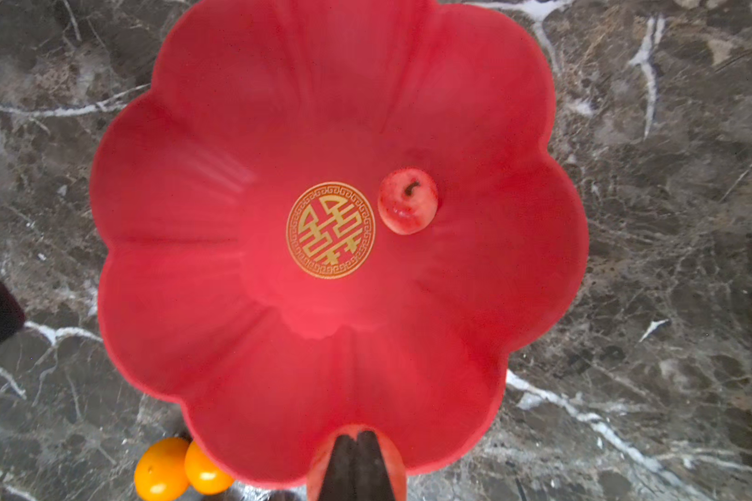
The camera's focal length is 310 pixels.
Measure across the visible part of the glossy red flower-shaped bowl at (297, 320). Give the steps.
Physical size ≈ 24.0 cm
Opposite edges: (109, 252), (585, 219)
Size in the image = √((585 − 109)² + (252 − 219)²) = 477 px
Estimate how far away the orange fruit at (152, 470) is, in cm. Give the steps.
Physical size ≈ 2.8 cm
Opposite edges: (135, 471), (184, 470)
Size in the image = √((184 − 135)² + (471 − 470)²) = 49 px
Depth = focal length × physical size / size in the image = 310 × 2.8 / 49 = 17.7 cm
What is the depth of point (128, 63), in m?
0.240
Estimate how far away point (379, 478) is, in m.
0.074
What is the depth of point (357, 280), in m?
0.198
